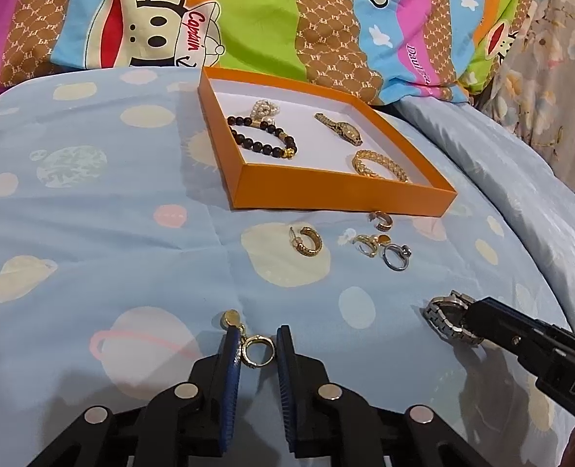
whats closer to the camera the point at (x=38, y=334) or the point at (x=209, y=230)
the point at (x=38, y=334)

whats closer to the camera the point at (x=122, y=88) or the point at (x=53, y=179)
the point at (x=53, y=179)

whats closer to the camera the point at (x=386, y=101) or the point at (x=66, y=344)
the point at (x=66, y=344)

